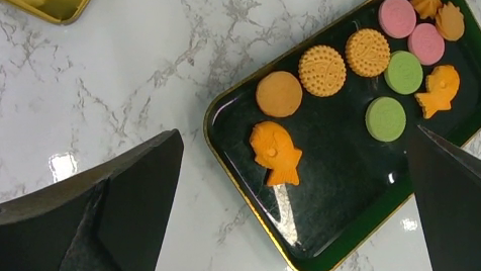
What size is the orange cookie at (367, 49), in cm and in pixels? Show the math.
Real span: about 4.8 cm
Edge pixels: (367, 28), (367, 77)
Span in the image = 77 - 28 = 49 px
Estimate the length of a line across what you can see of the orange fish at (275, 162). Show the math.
Real span: about 5.5 cm
Edge pixels: (274, 122), (277, 185)
Span in the image = sqrt((277 - 274)^2 + (185 - 122)^2) = 63 px
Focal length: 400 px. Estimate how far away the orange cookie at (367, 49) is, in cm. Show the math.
Distance = focal length * real span / span in the image = 400 * 4.8 / 49 = 39.2 cm
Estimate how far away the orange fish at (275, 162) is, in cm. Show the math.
Distance = focal length * real span / span in the image = 400 * 5.5 / 63 = 34.9 cm
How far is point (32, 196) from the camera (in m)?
0.085
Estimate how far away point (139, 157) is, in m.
0.111
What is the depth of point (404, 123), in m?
0.399
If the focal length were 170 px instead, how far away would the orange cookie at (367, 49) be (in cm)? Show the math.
Distance = focal length * real span / span in the image = 170 * 4.8 / 49 = 16.7 cm
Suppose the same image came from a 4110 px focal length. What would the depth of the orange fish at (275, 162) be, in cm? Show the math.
Distance = focal length * real span / span in the image = 4110 * 5.5 / 63 = 358.8 cm
